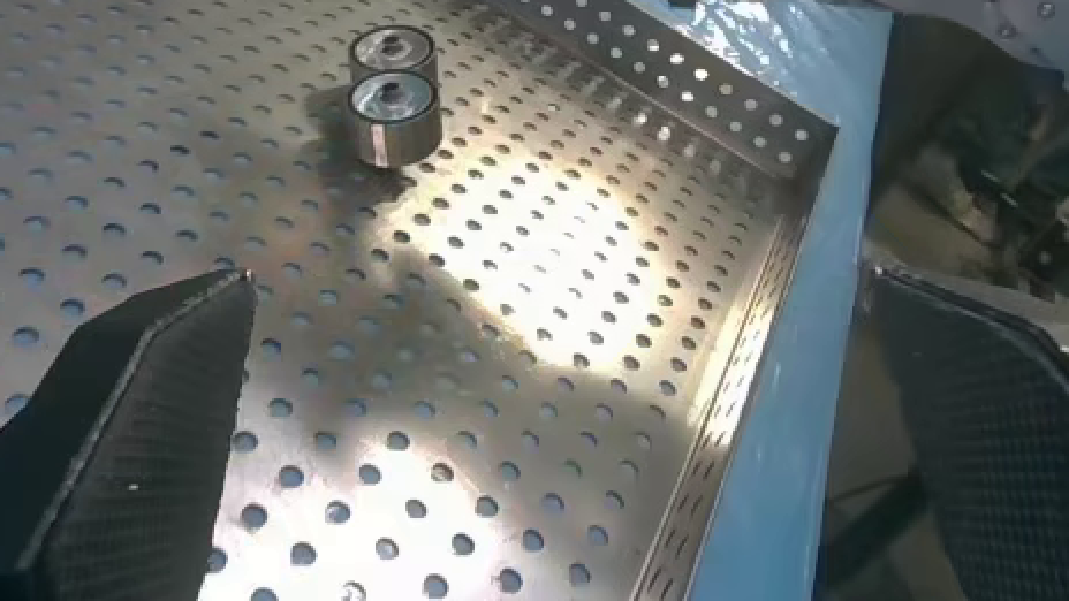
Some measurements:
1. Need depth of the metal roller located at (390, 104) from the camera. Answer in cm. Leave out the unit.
32.2
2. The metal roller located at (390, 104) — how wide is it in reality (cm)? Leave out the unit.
3.2
